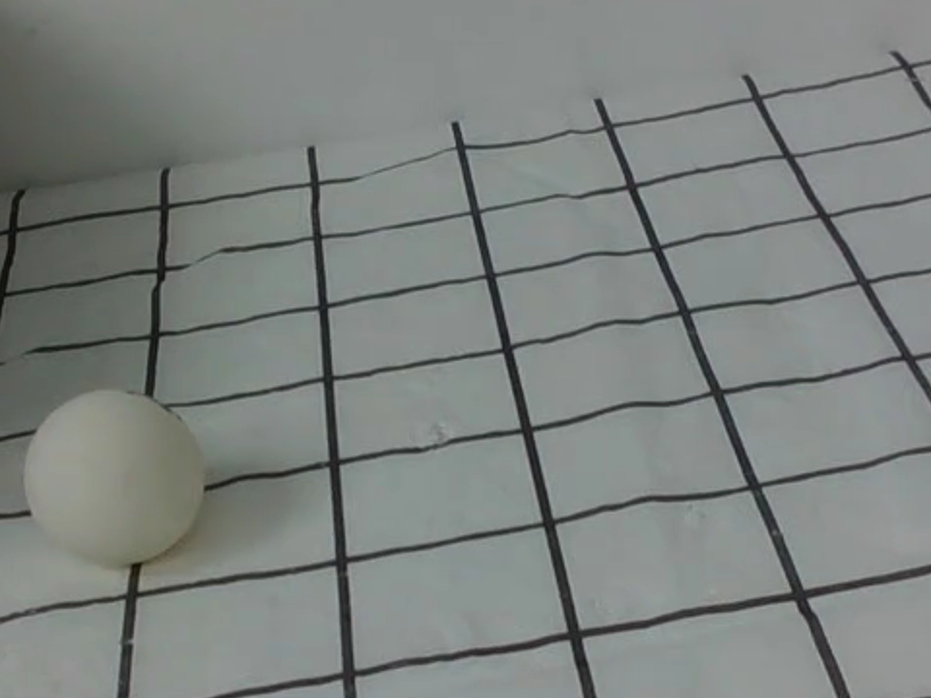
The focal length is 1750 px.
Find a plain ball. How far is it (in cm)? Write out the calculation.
Position in the image: (111, 470)
Opposite edges: (28, 449), (199, 506)
Apparent size = √((199 - 28)² + (506 - 449)²) = 180 px
Actual size ≈ 4.1 cm
Depth = focal length × actual size / apparent size = 1750 × 4.1 / 180 = 39.9 cm
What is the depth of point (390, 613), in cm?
38.9
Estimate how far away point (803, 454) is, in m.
0.417
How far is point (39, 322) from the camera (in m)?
0.518
